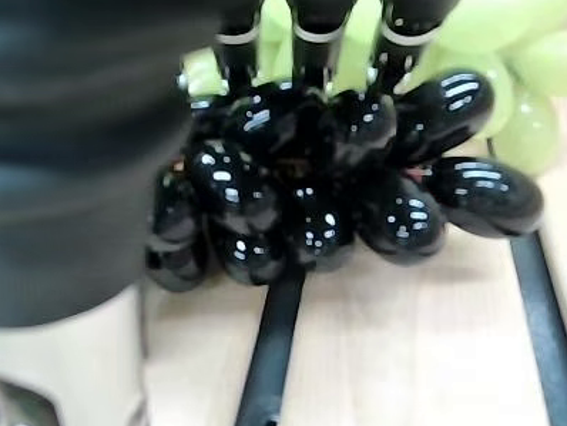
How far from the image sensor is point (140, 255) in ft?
0.216

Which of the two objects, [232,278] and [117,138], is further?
[232,278]

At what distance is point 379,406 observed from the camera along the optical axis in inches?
4.30

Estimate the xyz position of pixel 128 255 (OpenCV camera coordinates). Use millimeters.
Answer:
(-22, 6, 62)

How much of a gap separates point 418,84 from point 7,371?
0.435ft

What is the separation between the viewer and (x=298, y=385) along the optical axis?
11.5cm

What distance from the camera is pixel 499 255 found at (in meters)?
0.145

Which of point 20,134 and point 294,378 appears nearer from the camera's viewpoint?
point 20,134

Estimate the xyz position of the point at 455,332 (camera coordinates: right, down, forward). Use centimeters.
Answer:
(4.6, 3.3, 12.4)

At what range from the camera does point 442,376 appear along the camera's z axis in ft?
0.375

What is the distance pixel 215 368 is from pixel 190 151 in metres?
0.061

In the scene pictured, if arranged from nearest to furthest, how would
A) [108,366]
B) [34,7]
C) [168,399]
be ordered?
[34,7], [108,366], [168,399]

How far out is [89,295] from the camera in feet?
0.195

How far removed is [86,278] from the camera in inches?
2.29

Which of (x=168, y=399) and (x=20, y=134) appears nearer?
(x=20, y=134)

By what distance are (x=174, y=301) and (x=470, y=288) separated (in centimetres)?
8.9

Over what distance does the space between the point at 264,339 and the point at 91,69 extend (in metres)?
0.096

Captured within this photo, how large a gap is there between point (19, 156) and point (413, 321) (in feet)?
0.359

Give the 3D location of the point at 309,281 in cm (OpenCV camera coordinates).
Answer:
(0.8, 2.2, 14.5)

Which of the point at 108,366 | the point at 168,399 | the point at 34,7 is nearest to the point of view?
the point at 34,7

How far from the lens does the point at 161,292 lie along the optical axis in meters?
0.140

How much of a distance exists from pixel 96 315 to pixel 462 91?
12.1 cm

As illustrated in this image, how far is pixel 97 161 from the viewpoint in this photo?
0.051 metres
